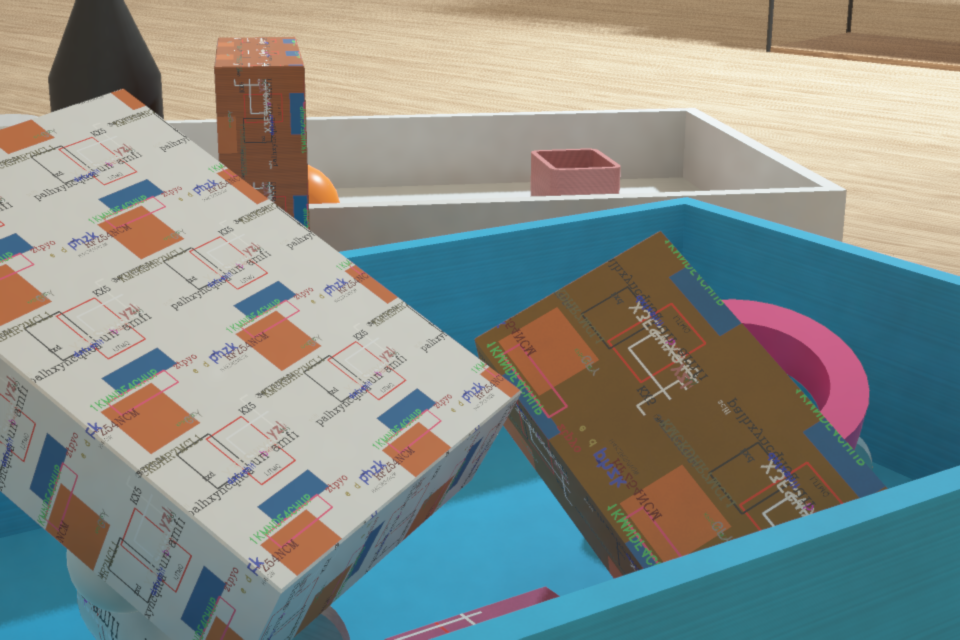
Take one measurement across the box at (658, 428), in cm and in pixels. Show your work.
True span: about 10.7 cm
Endpoints: (559, 501), (766, 351)
Apparent span = sqrt((766 - 559)^2 + (501 - 351)^2) = 256 px
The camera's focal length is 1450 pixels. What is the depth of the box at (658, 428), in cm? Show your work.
Depth = focal length * true span / apparent span = 1450 * 10.7 / 256 = 60.6 cm
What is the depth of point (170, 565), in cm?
47.2
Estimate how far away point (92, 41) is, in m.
0.96
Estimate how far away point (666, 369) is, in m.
0.58
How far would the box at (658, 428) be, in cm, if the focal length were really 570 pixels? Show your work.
Depth = focal length * true span / apparent span = 570 * 10.7 / 256 = 23.8 cm
